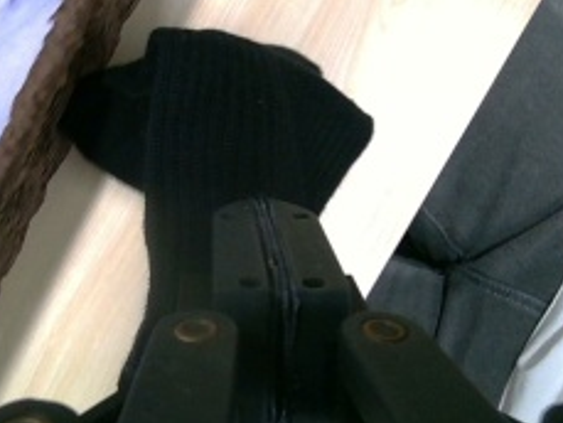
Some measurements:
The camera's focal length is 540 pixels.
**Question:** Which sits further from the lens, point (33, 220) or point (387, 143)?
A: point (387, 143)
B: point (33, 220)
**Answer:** A

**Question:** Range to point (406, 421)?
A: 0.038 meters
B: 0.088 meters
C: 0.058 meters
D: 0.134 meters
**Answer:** C

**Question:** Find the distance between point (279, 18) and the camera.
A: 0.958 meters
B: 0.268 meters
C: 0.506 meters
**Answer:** B

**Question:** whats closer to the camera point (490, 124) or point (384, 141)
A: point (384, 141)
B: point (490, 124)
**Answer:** A

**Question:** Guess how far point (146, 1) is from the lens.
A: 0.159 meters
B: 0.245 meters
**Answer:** B

